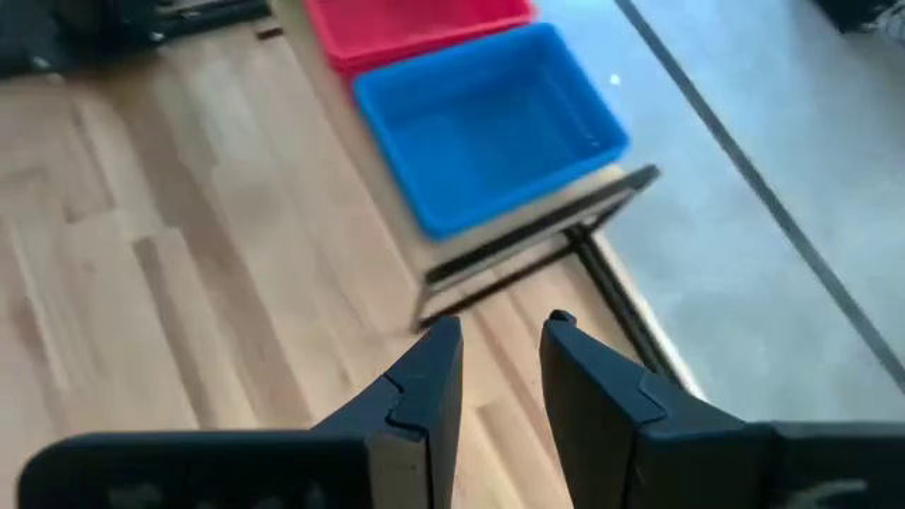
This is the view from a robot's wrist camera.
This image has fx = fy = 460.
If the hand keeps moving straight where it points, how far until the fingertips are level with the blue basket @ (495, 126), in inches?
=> 11.4 in.
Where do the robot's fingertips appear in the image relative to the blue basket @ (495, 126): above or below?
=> Below.
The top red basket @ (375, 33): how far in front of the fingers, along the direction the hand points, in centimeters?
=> 34.3 cm.
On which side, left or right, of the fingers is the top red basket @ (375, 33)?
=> Left.
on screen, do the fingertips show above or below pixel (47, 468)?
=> Above.
